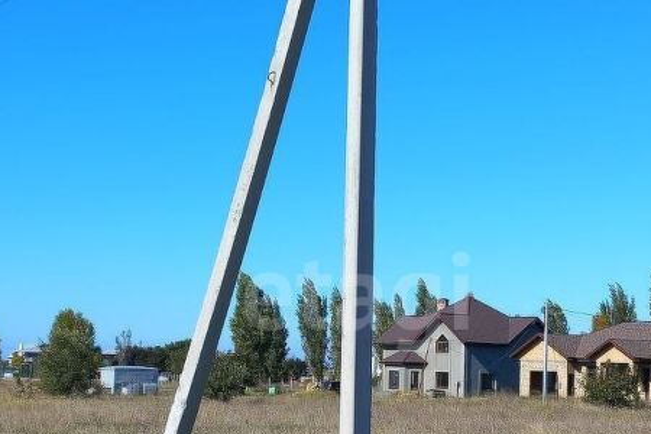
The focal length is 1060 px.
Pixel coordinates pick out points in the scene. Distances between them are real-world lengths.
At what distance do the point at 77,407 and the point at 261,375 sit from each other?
38.7 m

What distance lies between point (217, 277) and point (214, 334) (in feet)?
1.67

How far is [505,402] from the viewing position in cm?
4493

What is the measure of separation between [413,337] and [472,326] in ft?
21.4

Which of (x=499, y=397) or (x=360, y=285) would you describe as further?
(x=499, y=397)

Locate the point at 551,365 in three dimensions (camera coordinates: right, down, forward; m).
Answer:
(12.88, 8.43, 59.50)

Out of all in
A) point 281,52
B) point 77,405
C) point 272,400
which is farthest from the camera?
point 272,400

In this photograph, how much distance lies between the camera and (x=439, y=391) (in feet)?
199

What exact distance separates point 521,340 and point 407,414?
31.6 m

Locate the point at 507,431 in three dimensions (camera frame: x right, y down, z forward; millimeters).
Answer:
(4391, 5192, 25218)

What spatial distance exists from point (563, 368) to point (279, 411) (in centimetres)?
2921

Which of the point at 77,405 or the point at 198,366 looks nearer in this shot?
the point at 198,366

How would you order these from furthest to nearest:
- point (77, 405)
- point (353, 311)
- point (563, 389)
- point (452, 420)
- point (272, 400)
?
point (563, 389)
point (272, 400)
point (77, 405)
point (452, 420)
point (353, 311)

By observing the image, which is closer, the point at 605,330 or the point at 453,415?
the point at 453,415

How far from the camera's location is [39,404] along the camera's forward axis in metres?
36.1

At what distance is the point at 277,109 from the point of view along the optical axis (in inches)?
345

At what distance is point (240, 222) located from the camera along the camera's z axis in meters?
8.84

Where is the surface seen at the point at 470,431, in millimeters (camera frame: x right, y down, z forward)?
(3538, 5224, 25400)

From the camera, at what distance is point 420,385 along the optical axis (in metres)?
65.3

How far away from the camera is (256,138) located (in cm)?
882

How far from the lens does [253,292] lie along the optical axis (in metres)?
75.8

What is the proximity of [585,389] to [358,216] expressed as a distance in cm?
3994

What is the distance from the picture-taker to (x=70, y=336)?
169ft
